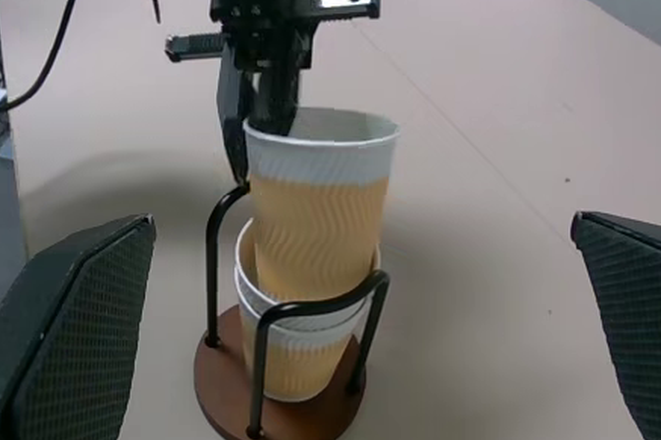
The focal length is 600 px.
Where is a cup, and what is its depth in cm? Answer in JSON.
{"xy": [318, 179], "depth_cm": 24.8}
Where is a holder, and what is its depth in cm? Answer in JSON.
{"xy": [277, 428], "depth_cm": 32.5}
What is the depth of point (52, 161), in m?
0.482
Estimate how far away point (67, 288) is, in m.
0.073
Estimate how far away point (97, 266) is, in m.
0.078
